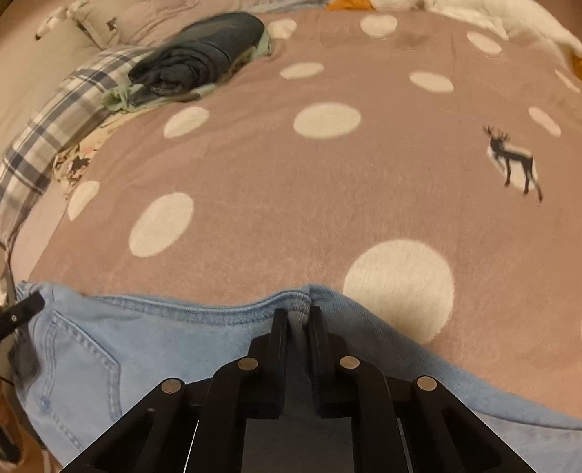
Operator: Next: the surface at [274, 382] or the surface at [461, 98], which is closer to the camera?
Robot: The surface at [274, 382] is closer.
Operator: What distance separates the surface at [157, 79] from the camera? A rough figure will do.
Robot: Roughly 33 cm.
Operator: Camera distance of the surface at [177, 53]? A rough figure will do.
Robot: The camera is 30 cm from the surface at [177, 53].
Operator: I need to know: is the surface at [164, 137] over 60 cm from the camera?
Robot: No.
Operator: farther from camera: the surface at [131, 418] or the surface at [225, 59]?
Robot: It's the surface at [225, 59].
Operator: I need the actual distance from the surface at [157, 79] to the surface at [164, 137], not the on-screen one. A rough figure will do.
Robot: 16 cm
